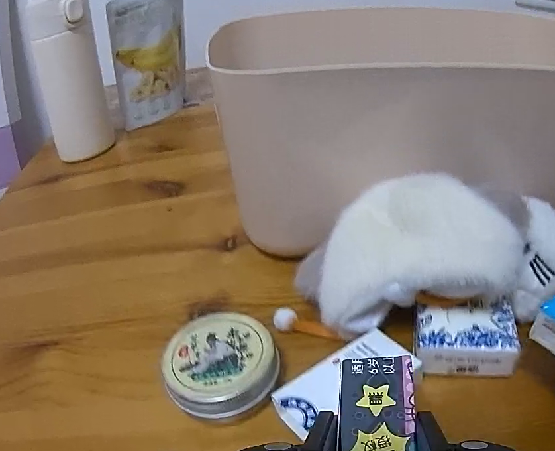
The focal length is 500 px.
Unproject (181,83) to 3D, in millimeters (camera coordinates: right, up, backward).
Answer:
(-119, 171, -575)

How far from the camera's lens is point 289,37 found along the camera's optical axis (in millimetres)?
401

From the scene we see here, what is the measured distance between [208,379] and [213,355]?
0.01 metres

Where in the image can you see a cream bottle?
(70, 70)

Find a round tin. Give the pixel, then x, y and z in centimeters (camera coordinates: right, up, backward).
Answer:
(218, 361), at (-2.7, -5.8, -21.0)

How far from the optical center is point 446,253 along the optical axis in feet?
0.62

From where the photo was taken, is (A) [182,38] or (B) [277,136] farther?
(A) [182,38]

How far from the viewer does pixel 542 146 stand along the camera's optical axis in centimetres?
24.8

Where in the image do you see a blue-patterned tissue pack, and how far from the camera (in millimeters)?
(467, 332), 204 millimeters

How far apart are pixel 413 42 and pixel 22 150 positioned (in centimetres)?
58.5

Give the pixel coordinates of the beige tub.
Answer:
(438, 115)

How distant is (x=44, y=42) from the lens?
0.42 meters

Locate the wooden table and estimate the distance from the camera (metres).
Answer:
[66,295], 0.303 metres

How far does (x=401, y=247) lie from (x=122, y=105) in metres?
0.42

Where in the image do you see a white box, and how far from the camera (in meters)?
[312, 382], 0.202 meters

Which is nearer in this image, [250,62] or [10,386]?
[10,386]

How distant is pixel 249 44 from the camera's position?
39.4cm

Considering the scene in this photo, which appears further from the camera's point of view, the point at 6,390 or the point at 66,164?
the point at 66,164

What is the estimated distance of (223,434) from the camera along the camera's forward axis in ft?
0.66

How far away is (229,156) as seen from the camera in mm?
273

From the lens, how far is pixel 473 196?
8.14 inches

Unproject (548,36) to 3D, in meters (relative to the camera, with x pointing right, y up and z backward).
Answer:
(0.235, 0.185, -0.382)

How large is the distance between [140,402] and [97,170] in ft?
0.98
